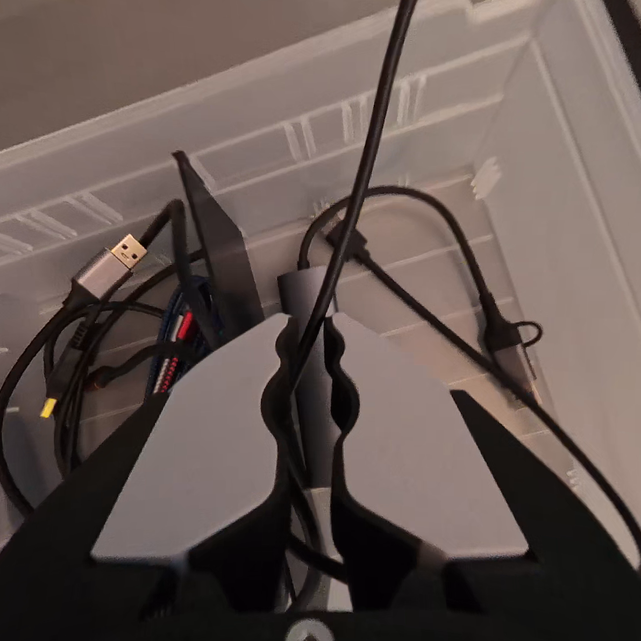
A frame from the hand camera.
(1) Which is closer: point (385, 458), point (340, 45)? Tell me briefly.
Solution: Comparing point (385, 458) and point (340, 45), the smaller distance from the camera belongs to point (385, 458).
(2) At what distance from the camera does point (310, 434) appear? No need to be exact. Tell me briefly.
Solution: Point (310, 434) sits 21 cm from the camera.
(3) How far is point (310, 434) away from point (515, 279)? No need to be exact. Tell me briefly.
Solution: In the real scene, point (310, 434) and point (515, 279) are separated by 13 cm, point to point.
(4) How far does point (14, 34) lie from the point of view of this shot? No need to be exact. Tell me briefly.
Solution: Relative to the camera, point (14, 34) sits at a depth of 29 cm.
